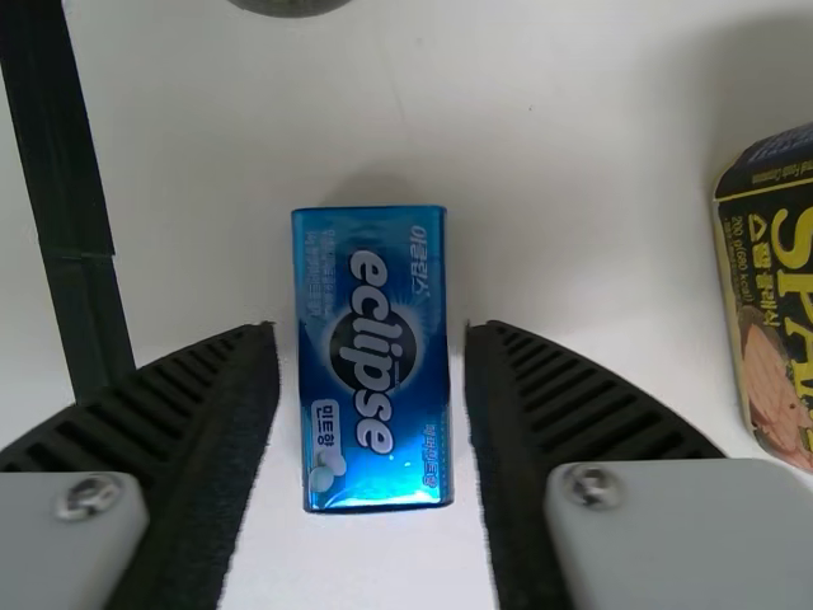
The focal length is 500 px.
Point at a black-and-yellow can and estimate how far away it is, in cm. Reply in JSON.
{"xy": [775, 299], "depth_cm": 12.7}
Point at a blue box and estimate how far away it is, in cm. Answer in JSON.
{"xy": [377, 362], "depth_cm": 10.7}
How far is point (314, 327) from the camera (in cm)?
10.7
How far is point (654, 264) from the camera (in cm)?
14.9
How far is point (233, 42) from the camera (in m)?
0.139
